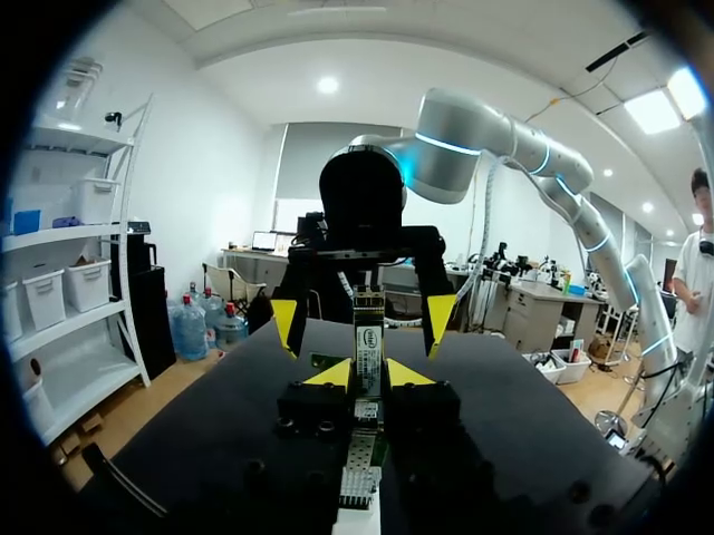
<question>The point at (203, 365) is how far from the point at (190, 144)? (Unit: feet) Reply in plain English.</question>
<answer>Roughly 6.2 feet in a straight line.</answer>
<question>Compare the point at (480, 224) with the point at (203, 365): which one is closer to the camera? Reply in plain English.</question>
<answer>The nearer one is the point at (203, 365).</answer>
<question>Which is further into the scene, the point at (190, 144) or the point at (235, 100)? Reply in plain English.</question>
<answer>My answer is the point at (235, 100).</answer>
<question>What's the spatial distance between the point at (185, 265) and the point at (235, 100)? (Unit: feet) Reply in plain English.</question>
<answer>It's about 6.3 feet.</answer>
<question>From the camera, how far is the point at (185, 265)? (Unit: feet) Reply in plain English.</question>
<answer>Its depth is about 5.7 feet.</answer>
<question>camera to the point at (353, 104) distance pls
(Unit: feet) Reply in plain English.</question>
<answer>Its depth is about 7.3 feet.</answer>
